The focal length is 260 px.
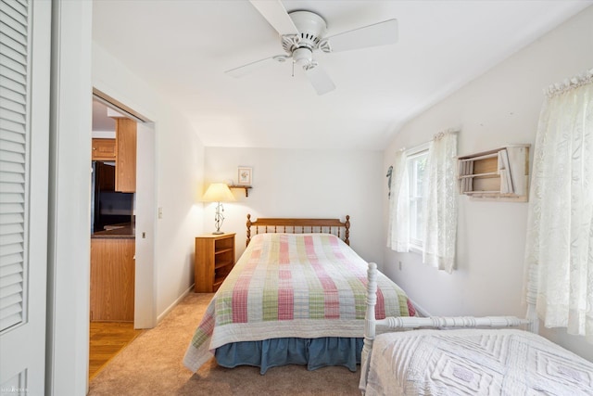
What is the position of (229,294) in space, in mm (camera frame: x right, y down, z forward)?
(-500, 718, 1953)

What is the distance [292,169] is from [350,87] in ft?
6.46

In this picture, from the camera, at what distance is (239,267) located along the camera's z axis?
259 cm

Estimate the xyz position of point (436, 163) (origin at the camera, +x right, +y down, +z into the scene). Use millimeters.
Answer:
(1357, -331, 2535)

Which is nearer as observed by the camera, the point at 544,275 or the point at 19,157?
the point at 19,157

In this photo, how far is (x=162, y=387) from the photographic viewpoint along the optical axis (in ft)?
5.82

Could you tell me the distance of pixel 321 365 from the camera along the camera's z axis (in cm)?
197

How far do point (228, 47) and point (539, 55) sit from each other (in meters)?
1.98

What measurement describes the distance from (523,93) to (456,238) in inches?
48.7

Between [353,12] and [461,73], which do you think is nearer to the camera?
[353,12]

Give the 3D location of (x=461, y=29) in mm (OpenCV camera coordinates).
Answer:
(985, -1005, 1562)

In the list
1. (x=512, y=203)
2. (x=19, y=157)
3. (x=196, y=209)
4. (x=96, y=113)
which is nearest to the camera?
(x=19, y=157)

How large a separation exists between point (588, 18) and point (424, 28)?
0.77 metres

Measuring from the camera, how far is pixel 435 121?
277 centimetres

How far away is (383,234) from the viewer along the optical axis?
4.23 metres

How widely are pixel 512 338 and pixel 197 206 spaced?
12.1ft

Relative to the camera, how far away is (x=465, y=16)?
1451 mm

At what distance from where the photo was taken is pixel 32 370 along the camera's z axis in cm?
77

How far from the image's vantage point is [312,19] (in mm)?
1445

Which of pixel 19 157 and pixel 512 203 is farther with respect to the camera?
pixel 512 203

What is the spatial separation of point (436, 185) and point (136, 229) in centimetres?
296

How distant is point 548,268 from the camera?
1.38m

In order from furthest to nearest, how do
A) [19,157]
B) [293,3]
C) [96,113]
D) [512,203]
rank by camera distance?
1. [96,113]
2. [512,203]
3. [293,3]
4. [19,157]
